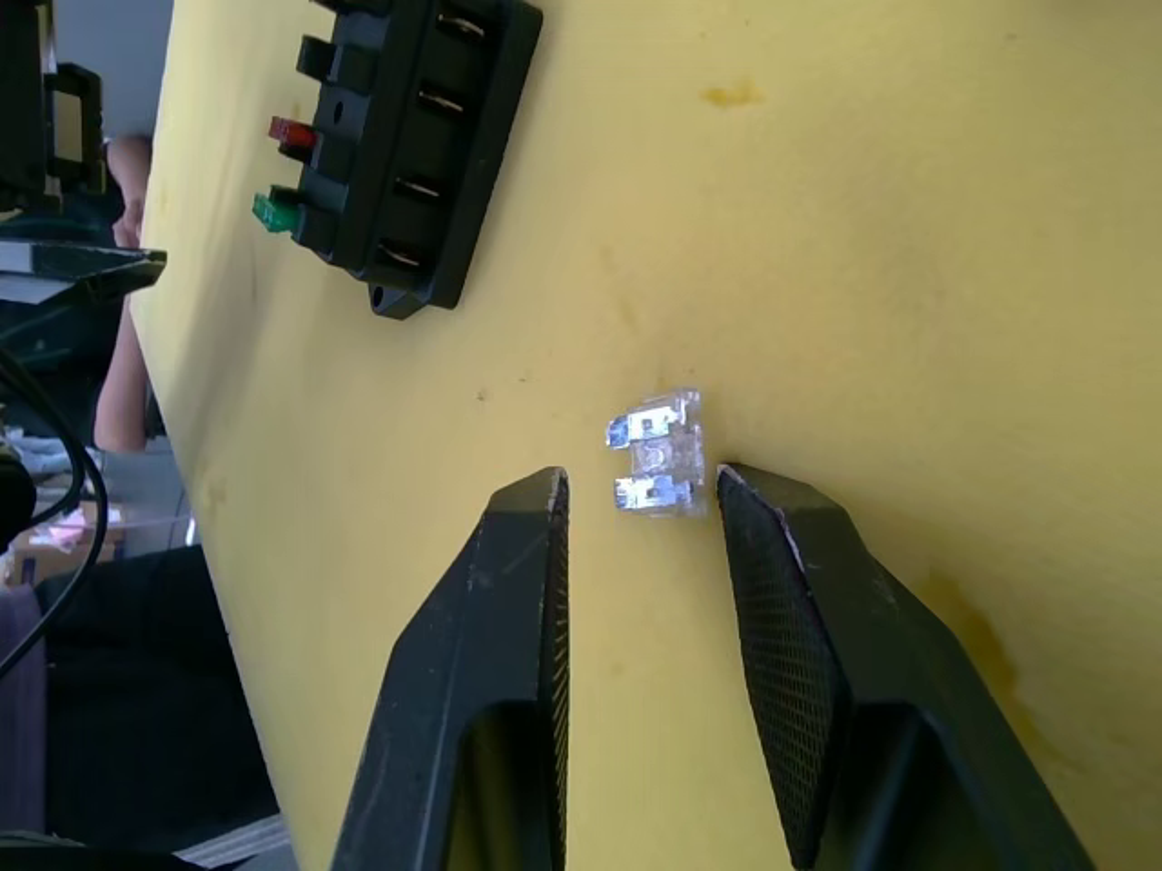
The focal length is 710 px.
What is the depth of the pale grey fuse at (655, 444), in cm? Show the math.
Actual size ~ 1.7 cm
Edge pixels: (651, 399), (661, 511)
Size in the image = sqrt((661 - 651)**2 + (511 - 399)**2) = 112 px
Depth = focal length * actual size / size in the image = 710 * 1.7 / 112 = 10.8 cm
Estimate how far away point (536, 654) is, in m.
0.06
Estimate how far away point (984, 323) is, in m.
0.07
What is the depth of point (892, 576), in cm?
7.3
